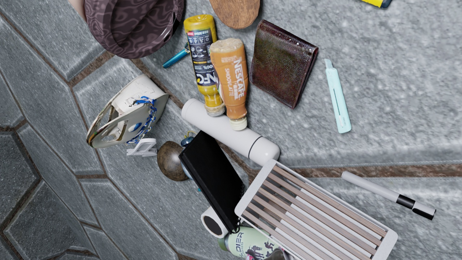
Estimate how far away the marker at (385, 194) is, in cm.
52.1
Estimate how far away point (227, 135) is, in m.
0.64
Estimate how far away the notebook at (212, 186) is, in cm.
65.8
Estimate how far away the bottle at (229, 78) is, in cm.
59.2
